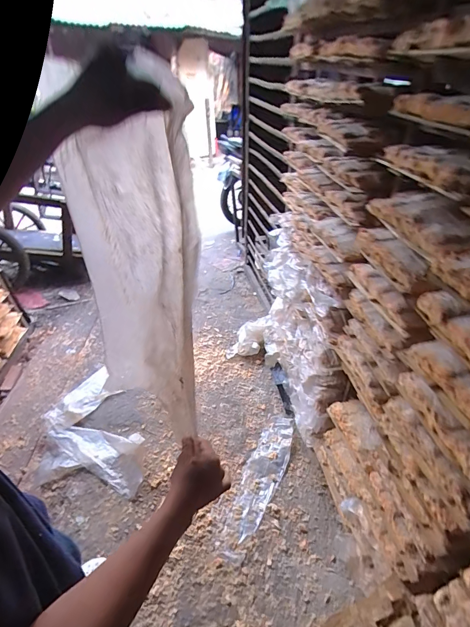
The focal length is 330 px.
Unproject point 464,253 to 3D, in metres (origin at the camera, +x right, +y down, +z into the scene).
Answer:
(0.341, -0.089, 0.492)

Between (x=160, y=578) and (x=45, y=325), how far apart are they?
1.653 meters

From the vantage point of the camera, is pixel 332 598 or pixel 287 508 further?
pixel 287 508

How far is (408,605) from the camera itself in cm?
71.9

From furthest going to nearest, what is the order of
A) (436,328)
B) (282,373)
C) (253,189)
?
(253,189)
(282,373)
(436,328)

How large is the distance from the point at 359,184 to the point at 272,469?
1.147m

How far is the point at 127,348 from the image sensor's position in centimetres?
74.9

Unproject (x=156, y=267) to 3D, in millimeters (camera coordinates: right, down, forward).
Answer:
(-127, -75, 534)

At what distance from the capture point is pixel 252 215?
2.438 meters

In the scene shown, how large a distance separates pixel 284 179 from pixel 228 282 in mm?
1371

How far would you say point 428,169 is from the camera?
50.7 cm

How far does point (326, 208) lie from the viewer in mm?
1011

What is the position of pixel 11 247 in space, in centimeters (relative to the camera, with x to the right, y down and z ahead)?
(-161.2, -47.7, 238.1)

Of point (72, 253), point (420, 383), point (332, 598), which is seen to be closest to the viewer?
point (420, 383)

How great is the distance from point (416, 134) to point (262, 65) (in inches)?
67.86

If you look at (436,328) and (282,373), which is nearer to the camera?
(436,328)

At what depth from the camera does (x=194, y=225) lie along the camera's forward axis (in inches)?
14.94

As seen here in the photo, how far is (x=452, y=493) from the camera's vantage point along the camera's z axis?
52.3 cm

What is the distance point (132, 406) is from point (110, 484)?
389 millimetres

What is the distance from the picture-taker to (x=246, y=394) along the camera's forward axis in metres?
1.706

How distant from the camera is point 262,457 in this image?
4.685 feet

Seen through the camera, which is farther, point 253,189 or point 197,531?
point 253,189

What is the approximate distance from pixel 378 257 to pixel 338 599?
110.5 centimetres
